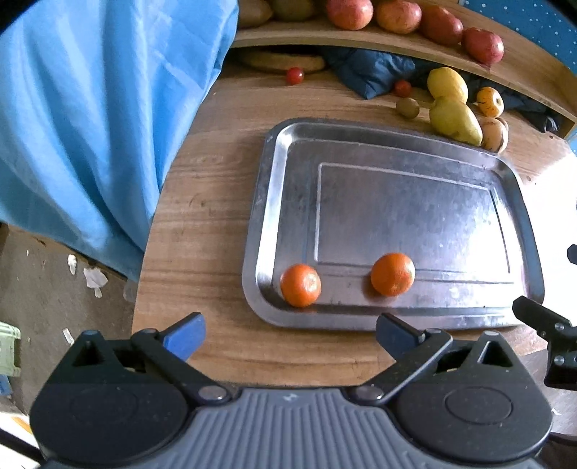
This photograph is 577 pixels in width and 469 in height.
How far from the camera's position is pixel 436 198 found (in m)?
0.231

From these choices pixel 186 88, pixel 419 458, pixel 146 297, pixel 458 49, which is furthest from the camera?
pixel 458 49

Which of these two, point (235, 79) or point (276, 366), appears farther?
point (235, 79)

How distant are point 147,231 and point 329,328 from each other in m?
0.223

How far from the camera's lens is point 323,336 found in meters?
0.187

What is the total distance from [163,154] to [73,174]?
98mm

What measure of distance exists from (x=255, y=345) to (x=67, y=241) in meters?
0.398

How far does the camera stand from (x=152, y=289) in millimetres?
202

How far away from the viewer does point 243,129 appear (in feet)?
0.883

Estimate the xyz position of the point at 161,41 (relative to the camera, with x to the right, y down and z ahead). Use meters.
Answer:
(-0.135, -0.219, 0.190)

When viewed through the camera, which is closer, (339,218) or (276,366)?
(276,366)

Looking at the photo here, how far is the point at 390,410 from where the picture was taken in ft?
0.160

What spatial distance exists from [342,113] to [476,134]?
16.2 cm

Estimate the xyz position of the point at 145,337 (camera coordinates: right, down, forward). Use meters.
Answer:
(-0.051, 0.030, 0.080)

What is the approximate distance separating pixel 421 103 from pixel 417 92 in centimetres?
2.6

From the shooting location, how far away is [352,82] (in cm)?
28.8

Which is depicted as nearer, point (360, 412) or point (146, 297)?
point (360, 412)

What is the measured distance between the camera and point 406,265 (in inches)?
6.96

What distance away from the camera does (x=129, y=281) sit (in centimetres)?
61.9

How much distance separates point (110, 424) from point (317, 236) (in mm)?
196

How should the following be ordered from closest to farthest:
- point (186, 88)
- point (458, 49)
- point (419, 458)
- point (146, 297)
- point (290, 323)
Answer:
point (419, 458) < point (290, 323) < point (146, 297) < point (186, 88) < point (458, 49)

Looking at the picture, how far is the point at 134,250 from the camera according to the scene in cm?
31.7

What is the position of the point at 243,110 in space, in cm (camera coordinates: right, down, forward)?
(-5.6, -16.7, 28.3)
